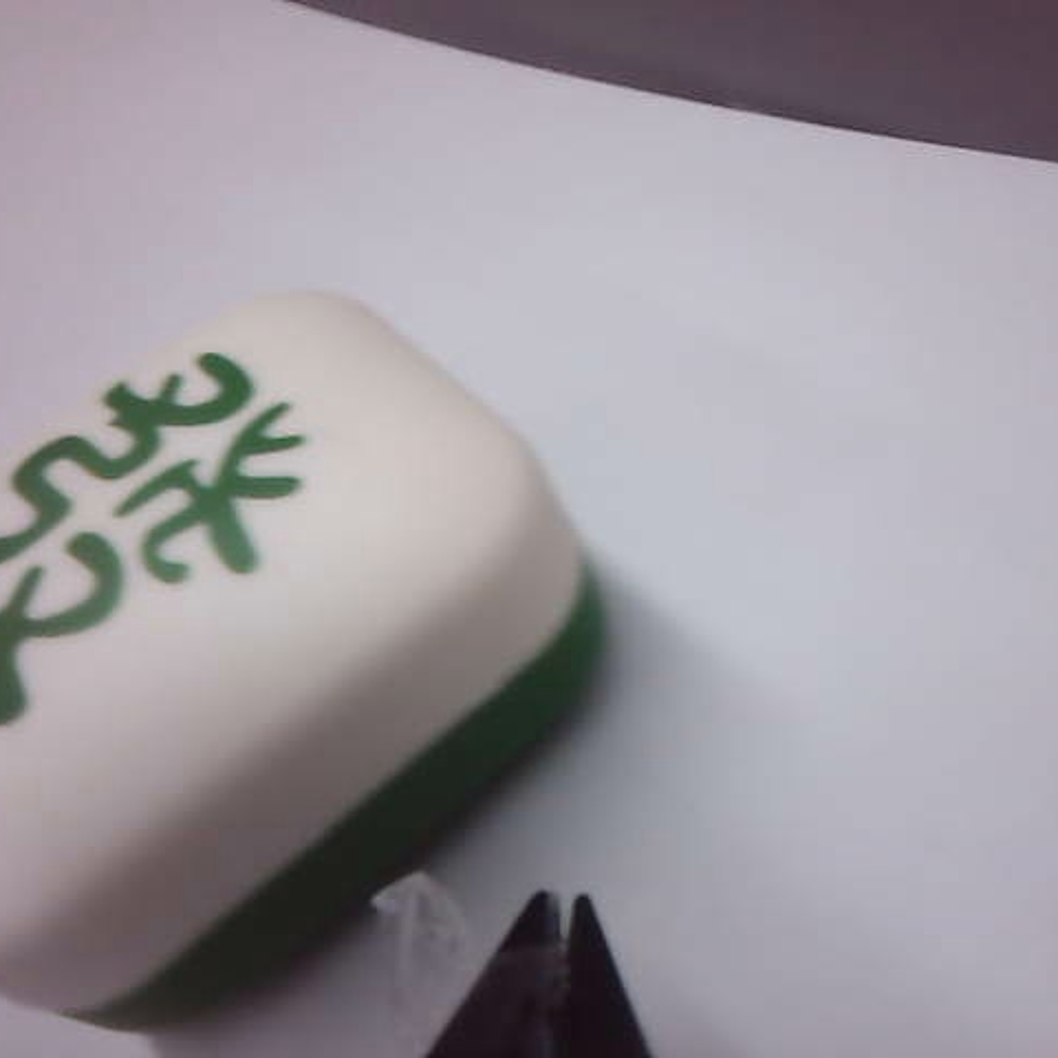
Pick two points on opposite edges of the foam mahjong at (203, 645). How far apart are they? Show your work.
Real size ≈ 9.3 cm
Edge pixels: (76, 407), (347, 912)
Size in pixels = √((347 - 76)² + (912 - 407)²) = 573 px
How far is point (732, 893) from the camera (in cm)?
15.7
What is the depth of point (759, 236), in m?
0.261
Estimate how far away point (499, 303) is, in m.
0.266
